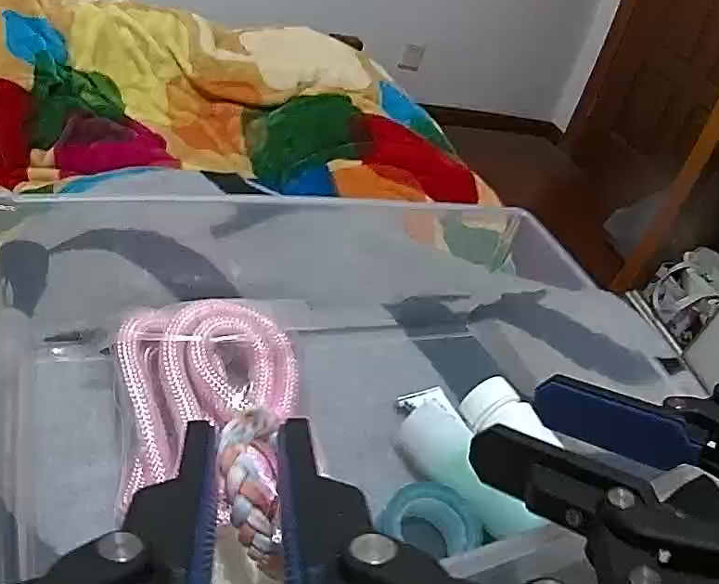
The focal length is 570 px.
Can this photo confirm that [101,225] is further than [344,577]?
Yes

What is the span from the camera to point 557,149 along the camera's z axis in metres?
2.380

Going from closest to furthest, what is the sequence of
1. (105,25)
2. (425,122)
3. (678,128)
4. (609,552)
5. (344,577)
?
(344,577) < (609,552) < (105,25) < (425,122) < (678,128)

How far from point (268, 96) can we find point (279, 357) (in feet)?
1.859

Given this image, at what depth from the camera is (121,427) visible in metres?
0.198

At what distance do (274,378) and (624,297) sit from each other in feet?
4.764

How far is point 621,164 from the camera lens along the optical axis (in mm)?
2078

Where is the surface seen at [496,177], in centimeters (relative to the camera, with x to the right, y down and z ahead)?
(49.1, -39.5, 194.4)

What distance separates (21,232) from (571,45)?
2.449 meters

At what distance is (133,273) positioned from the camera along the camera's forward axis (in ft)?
0.688

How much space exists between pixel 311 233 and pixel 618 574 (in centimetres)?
17.8

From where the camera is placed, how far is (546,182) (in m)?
2.064

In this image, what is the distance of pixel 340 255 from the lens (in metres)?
0.250

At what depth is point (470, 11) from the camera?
1847 mm

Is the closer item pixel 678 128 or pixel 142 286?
pixel 142 286

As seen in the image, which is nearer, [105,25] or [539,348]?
[539,348]

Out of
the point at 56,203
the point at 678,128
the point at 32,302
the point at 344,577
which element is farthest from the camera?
the point at 678,128

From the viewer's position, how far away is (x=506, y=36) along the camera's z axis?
78.37 inches

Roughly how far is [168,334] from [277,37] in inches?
27.29

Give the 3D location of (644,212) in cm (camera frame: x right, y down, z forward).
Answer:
(97.5, -26.3, 175.0)

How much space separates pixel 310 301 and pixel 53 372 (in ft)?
0.388

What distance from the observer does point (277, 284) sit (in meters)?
0.245

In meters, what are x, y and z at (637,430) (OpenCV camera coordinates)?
(0.087, 0.041, 0.157)
